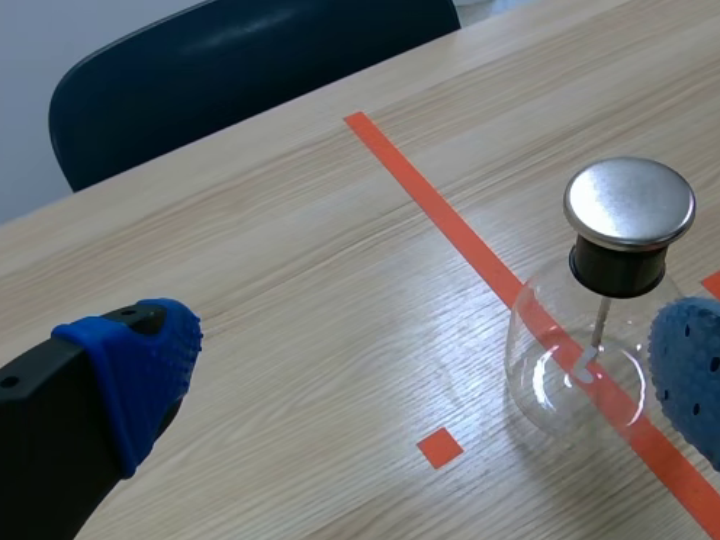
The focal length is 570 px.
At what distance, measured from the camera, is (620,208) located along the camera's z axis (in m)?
0.220

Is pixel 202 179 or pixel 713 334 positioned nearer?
pixel 713 334

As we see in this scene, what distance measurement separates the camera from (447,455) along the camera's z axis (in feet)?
1.058

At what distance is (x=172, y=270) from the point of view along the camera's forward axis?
0.453m

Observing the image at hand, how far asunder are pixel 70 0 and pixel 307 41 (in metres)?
0.771

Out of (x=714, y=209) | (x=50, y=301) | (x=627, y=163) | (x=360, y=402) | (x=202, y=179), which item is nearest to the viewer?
(x=627, y=163)

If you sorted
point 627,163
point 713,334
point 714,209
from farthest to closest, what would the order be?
point 714,209
point 627,163
point 713,334

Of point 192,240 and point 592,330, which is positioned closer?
point 592,330

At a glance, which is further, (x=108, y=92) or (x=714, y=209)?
(x=108, y=92)

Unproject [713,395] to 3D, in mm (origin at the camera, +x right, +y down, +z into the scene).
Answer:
(56, 20, 87)

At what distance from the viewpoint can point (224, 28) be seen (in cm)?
56.5

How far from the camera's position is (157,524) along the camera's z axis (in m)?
0.326

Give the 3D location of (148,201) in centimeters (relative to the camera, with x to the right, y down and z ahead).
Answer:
(-18.6, -6.1, 51.3)

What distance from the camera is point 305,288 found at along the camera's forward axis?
0.419m

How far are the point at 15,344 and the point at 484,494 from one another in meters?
0.359

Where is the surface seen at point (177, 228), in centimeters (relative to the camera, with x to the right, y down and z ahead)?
(-15.2, -3.4, 48.3)

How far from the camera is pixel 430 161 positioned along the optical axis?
0.483 m

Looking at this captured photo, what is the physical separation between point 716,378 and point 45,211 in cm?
56.6

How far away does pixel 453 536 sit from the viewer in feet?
0.966

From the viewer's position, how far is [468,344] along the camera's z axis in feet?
1.205

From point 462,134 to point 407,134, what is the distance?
4.9 centimetres

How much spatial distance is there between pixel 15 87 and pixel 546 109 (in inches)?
37.65

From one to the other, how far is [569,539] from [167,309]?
26.9 centimetres
